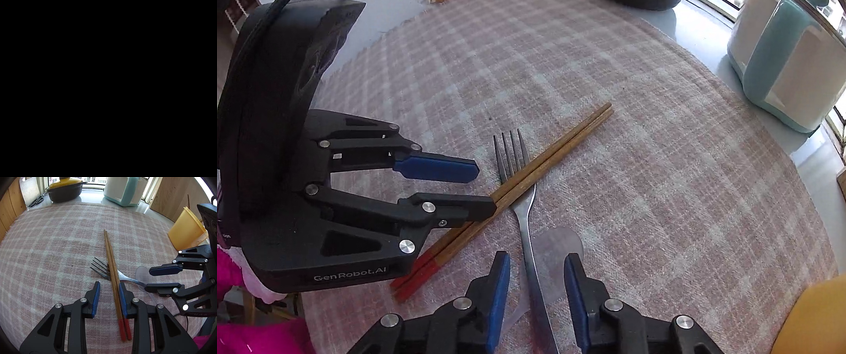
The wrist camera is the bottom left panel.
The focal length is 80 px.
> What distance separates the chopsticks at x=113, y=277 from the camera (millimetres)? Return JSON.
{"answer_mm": 136}
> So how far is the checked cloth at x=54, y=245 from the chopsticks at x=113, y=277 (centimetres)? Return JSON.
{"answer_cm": 13.8}
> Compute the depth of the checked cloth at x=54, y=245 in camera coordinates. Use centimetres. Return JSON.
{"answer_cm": 14.8}
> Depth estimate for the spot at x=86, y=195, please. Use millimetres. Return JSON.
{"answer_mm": 284}
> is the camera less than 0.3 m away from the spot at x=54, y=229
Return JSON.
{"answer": true}
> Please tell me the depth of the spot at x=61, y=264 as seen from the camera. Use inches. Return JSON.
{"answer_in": 5.3}
